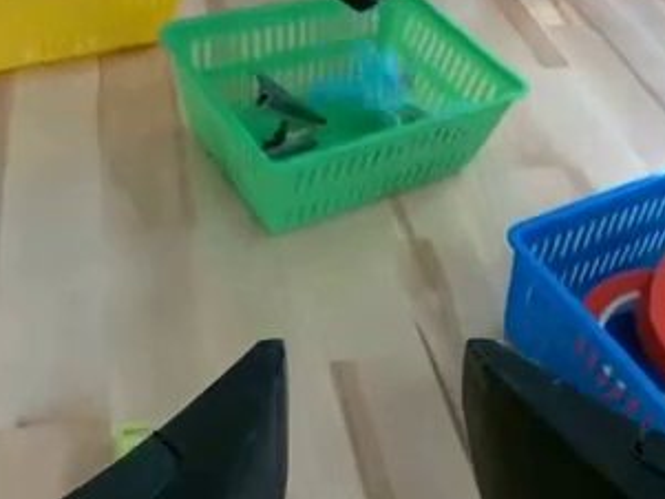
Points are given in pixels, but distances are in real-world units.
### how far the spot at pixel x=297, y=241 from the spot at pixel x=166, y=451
0.274 m

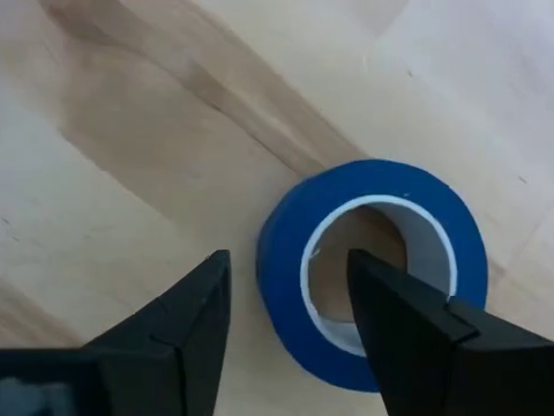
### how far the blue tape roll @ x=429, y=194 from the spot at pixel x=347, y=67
0.054 m

